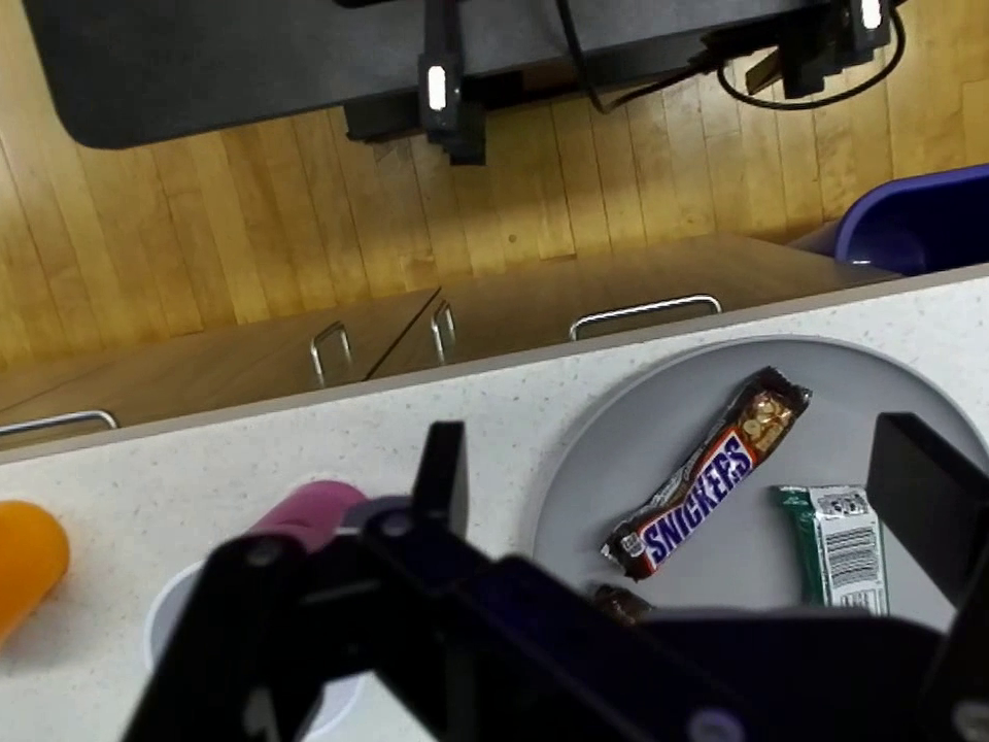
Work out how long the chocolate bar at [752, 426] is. It's 13.1 cm long.
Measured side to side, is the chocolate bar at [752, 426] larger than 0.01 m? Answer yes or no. yes
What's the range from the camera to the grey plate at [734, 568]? I'd estimate 42.7 cm.
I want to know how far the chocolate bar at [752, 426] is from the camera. Somewhere near 38.3 cm.
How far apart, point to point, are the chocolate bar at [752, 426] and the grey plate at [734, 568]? Roughly 9.5 cm.
